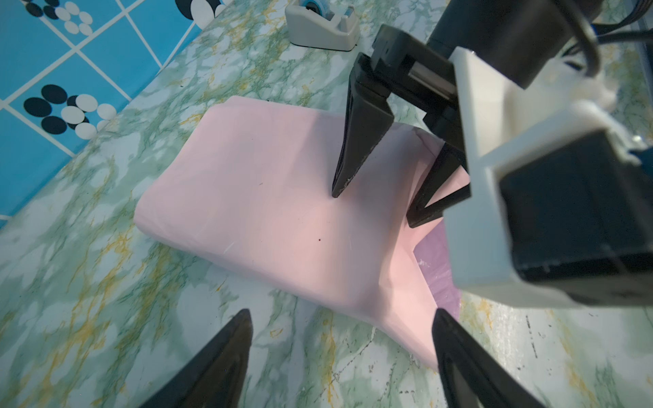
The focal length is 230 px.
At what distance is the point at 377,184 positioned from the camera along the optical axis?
6.69 inches

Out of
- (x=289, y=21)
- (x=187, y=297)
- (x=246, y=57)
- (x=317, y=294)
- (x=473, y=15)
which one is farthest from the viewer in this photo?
(x=246, y=57)

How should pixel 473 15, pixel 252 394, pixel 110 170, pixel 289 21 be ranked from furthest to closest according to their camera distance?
pixel 289 21 > pixel 110 170 > pixel 252 394 > pixel 473 15

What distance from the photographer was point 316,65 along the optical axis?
375 millimetres

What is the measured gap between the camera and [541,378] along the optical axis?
172 millimetres

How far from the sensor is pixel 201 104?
1.183ft

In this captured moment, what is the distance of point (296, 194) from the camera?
6.96 inches

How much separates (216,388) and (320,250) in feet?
0.311

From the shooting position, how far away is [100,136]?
35.0 cm

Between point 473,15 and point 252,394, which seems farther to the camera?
point 252,394

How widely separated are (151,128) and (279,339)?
13.68 inches

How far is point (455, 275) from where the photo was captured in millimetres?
68

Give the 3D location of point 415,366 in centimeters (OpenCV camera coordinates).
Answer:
(6.2, 13.0, 18.2)

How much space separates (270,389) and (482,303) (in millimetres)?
190

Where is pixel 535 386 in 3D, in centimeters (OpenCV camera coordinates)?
(14.7, 13.7, 17.1)

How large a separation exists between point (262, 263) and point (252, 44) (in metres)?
0.418

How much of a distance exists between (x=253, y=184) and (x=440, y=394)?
0.688 ft

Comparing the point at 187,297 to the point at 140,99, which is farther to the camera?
the point at 140,99

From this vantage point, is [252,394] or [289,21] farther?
[289,21]

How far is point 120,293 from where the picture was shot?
0.232 metres

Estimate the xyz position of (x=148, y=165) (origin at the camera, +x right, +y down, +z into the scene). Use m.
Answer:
(-0.259, -0.034, 0.311)

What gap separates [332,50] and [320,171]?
0.295 meters

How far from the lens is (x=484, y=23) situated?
3.93 inches
